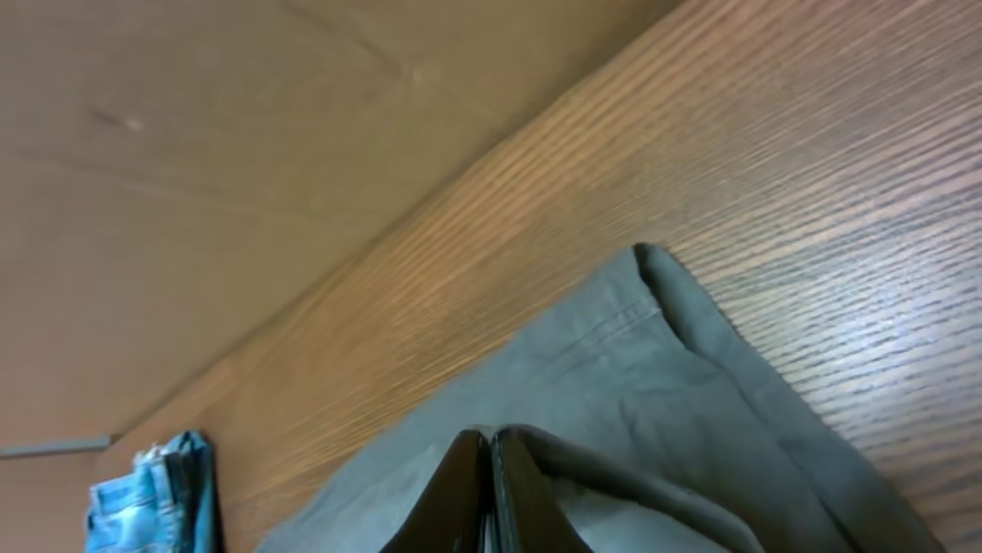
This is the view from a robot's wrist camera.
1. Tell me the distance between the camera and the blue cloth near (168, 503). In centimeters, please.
49.7
